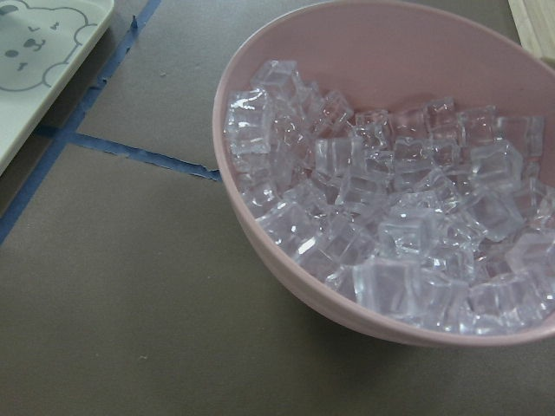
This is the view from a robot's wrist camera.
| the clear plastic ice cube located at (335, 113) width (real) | 1.8 cm |
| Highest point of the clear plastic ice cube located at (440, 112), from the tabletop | 5.9 cm |
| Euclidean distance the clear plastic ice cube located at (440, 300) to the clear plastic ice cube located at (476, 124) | 13.3 cm |
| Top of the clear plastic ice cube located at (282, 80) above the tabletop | 8.3 cm |
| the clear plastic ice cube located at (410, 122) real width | 2.2 cm |
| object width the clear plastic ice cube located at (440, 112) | 1.9 cm |
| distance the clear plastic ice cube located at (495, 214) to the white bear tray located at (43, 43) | 35.1 cm |
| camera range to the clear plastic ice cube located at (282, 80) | 22.2 cm |
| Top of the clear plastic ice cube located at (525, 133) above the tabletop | 7.7 cm |
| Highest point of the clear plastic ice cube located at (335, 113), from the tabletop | 5.4 cm |
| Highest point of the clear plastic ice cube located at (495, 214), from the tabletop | 6.4 cm |
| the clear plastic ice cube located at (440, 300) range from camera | 16.6 cm |
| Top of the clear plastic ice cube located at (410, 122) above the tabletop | 5.1 cm |
